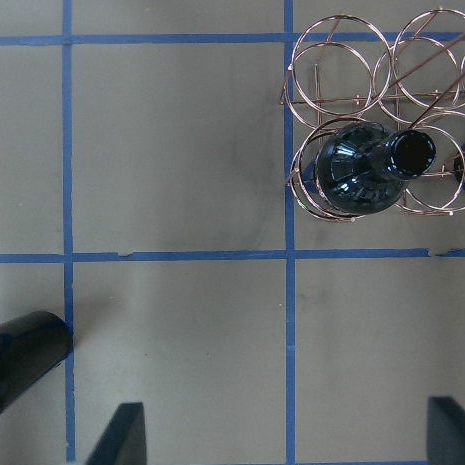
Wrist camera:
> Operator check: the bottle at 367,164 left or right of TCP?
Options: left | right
right
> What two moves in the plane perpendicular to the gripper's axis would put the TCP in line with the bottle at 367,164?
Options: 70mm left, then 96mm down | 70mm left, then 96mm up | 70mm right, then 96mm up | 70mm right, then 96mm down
70mm right, then 96mm up
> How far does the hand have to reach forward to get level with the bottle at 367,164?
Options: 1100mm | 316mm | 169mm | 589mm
169mm
